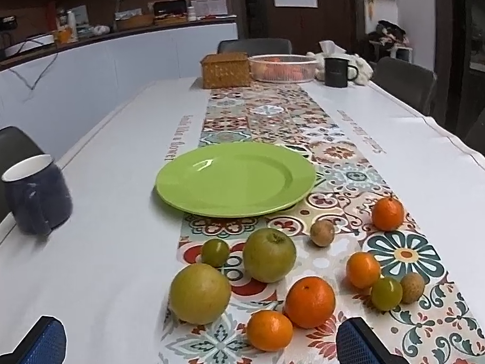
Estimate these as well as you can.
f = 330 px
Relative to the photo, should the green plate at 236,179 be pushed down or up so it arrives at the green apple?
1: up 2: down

2: down

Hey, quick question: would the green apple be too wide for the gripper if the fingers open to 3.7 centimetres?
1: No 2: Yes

2: Yes

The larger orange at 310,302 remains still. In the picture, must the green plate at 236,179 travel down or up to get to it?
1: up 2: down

2: down

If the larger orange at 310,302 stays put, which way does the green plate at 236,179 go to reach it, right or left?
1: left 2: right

2: right

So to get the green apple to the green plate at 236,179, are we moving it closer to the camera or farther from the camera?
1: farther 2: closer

1: farther

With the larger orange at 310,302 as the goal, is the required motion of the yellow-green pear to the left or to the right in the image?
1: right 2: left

1: right

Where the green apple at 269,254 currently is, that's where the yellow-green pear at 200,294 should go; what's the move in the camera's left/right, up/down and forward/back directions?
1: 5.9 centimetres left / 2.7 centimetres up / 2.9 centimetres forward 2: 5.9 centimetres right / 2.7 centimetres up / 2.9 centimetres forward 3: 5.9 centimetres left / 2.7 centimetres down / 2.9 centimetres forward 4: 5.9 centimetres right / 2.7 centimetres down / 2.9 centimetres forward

2: 5.9 centimetres right / 2.7 centimetres up / 2.9 centimetres forward

